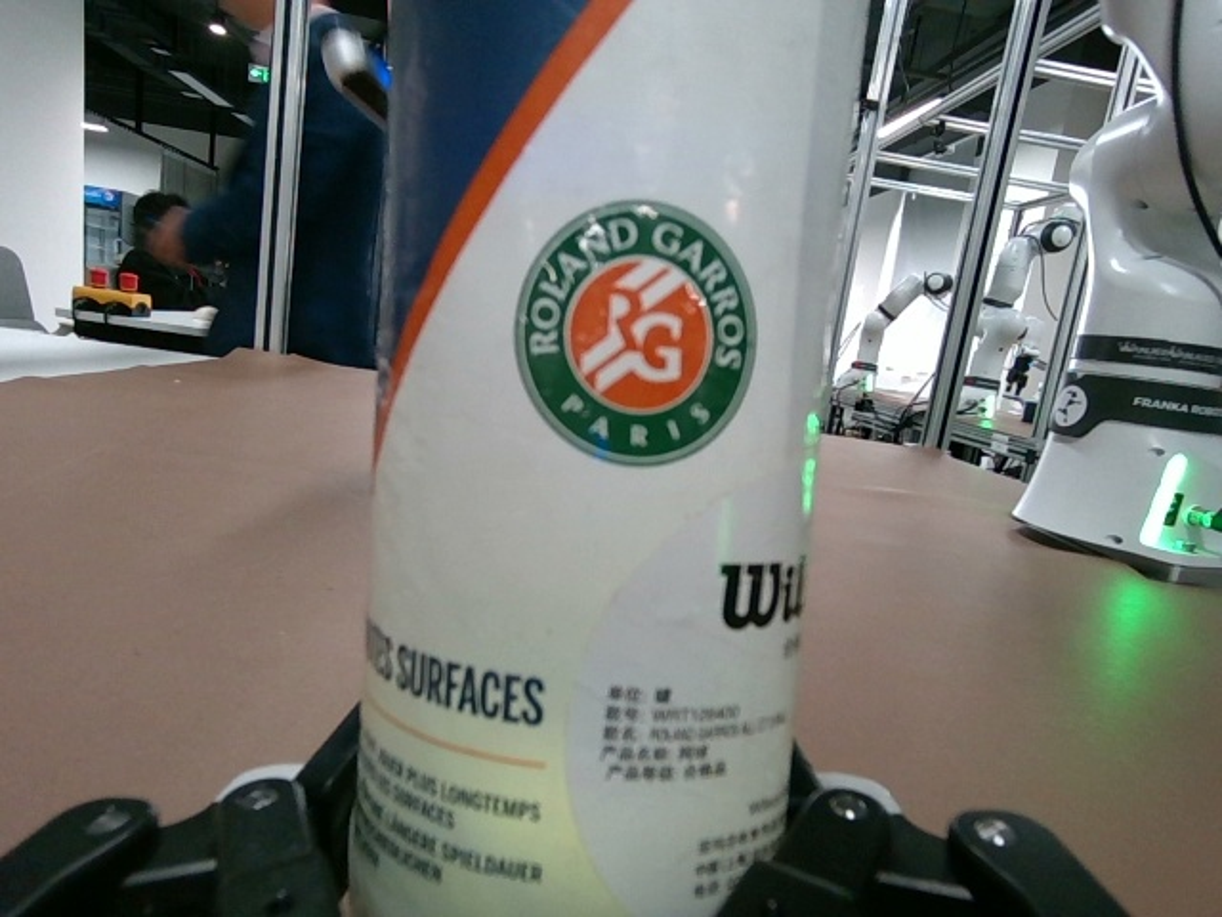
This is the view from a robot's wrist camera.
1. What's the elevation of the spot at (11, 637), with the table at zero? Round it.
It's 0 centimetres up.
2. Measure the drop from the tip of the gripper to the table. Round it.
I'd estimate 4 centimetres.
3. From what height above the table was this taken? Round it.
The camera is at 13 centimetres.
